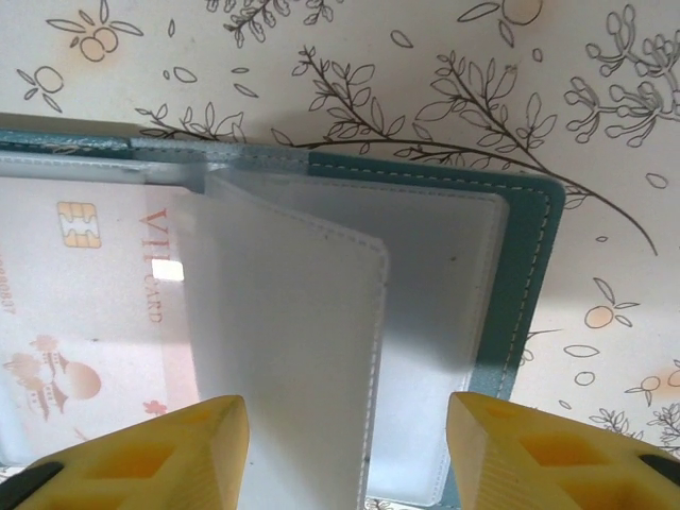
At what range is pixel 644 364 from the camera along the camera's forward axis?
0.13m

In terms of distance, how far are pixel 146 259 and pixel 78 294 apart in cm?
2.1

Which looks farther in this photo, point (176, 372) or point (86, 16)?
point (176, 372)

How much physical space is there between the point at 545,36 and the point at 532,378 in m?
0.10

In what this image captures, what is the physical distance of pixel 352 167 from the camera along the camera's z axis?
99 millimetres

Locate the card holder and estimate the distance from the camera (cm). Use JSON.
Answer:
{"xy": [528, 276], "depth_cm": 10.9}

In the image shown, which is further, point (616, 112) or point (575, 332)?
point (575, 332)

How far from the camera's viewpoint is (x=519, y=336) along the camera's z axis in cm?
11.5

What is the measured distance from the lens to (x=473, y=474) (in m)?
0.08

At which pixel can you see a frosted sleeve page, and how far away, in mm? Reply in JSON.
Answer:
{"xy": [287, 319], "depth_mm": 94}

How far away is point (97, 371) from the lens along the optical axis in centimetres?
11.4

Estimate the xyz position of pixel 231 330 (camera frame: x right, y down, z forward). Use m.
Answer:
(-0.028, 0.019, 0.104)

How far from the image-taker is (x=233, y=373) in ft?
0.35

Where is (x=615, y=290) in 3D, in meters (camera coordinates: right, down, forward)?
(0.080, 0.011, 0.121)

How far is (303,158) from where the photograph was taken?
10.0 centimetres

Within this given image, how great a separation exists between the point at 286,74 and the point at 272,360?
6.7 cm

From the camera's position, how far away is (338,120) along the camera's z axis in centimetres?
10.0

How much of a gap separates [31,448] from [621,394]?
0.613 feet
